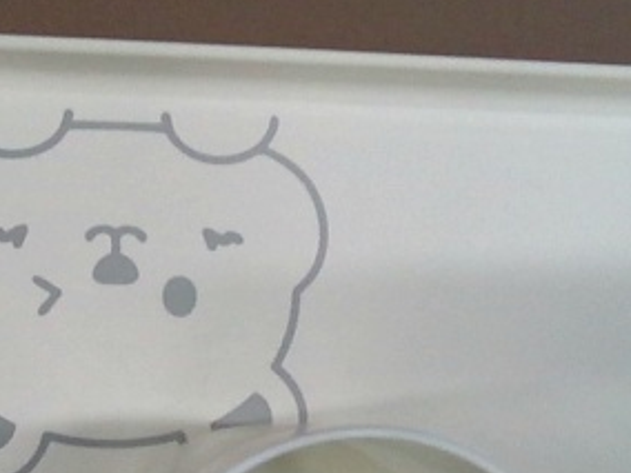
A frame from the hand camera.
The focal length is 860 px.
sensor-to-surface at (109, 225) distance = 20.2 centimeters
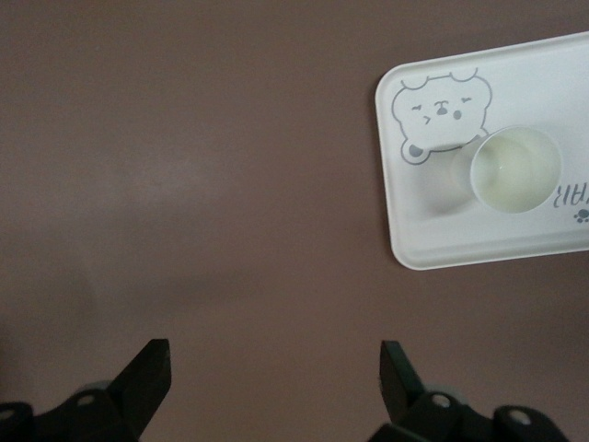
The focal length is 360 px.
sensor-to-surface at (435, 279) distance = 41.1 centimeters
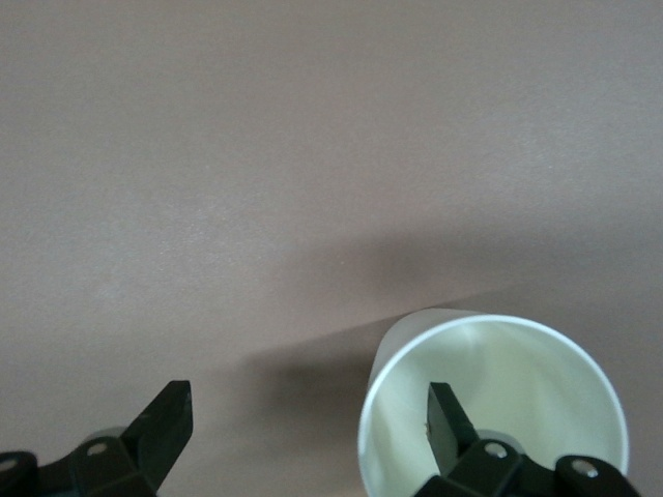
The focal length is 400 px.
sensor-to-surface at (269, 119) distance = 19.7 centimeters
